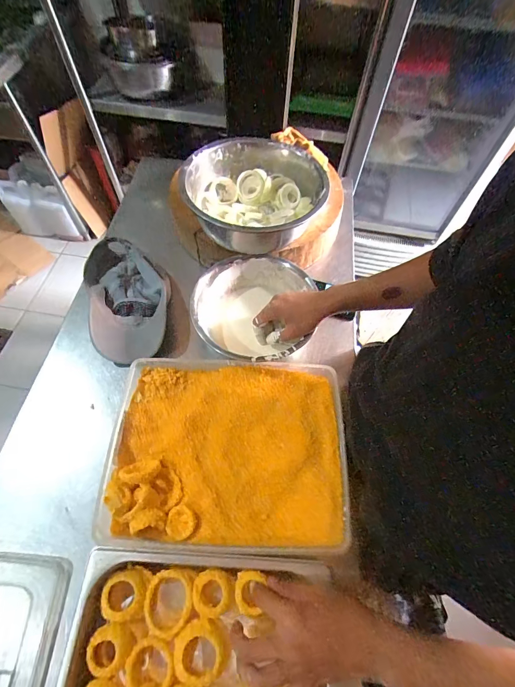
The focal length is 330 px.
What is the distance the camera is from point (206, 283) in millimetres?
641

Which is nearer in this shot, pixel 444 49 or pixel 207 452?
pixel 207 452

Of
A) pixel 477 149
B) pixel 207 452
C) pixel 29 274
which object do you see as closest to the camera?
pixel 207 452

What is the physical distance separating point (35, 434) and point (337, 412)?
514mm

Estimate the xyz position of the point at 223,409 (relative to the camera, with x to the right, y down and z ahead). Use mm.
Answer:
(-55, 109, 551)

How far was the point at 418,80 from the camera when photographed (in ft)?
4.157

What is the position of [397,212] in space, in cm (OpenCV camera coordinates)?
(80.2, -75.1, 191.5)

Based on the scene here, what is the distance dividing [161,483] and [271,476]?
0.170 meters

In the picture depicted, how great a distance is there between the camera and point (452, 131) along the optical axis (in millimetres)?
1461

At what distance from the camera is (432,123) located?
1.428 m

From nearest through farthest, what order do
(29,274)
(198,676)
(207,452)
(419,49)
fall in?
(198,676) < (207,452) < (419,49) < (29,274)

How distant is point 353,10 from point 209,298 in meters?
1.195

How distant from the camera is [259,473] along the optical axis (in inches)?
20.55

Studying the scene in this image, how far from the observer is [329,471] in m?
0.509

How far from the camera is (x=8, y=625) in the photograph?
453mm

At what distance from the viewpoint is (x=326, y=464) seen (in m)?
0.513

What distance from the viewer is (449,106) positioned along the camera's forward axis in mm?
1400

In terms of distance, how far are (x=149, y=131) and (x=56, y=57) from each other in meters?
0.392

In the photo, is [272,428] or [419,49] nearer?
[272,428]

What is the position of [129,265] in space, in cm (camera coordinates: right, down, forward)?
(-26.8, -16.3, 69.8)

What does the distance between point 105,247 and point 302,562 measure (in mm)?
658

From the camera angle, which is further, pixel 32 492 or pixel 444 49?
pixel 444 49

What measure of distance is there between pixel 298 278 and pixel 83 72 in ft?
4.174
